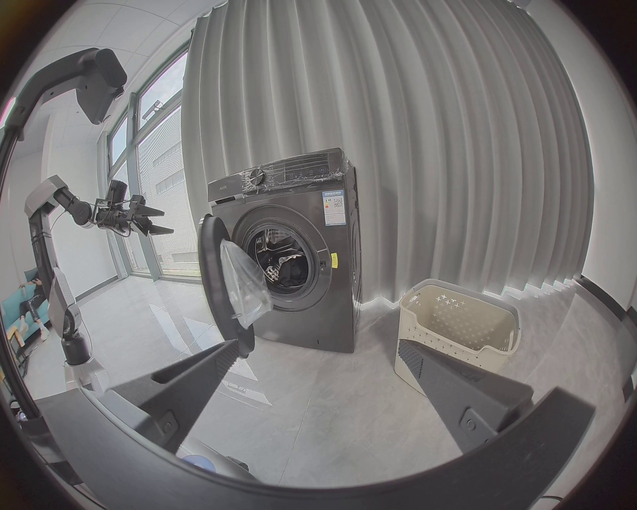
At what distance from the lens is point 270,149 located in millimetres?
942

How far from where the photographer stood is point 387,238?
0.96m

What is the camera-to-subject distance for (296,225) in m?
0.59

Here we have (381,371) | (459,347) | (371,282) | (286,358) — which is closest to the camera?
(459,347)

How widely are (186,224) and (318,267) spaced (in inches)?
68.37

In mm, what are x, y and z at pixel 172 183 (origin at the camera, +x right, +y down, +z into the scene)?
(-1595, -779, 1435)

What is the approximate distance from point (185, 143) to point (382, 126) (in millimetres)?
1394

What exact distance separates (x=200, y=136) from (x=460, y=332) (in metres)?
1.85

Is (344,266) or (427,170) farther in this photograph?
(427,170)

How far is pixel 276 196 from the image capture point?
566 millimetres

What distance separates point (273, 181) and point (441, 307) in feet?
2.62

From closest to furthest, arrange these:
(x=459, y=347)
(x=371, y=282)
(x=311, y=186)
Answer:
(x=459, y=347) < (x=311, y=186) < (x=371, y=282)

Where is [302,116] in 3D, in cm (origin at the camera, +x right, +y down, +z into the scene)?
(-9.4, -81.3, 84.3)

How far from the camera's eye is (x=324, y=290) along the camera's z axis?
0.64 m

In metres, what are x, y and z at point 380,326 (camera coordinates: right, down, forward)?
(0.342, 0.397, 0.884)

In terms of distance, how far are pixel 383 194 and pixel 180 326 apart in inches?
63.79

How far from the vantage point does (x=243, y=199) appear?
0.61 meters

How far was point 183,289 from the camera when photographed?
161.6 centimetres

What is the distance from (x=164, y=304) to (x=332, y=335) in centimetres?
168.8

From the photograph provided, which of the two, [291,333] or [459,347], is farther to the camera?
[291,333]

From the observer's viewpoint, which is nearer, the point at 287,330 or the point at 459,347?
the point at 459,347

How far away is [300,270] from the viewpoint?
803 millimetres

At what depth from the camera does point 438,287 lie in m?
0.59
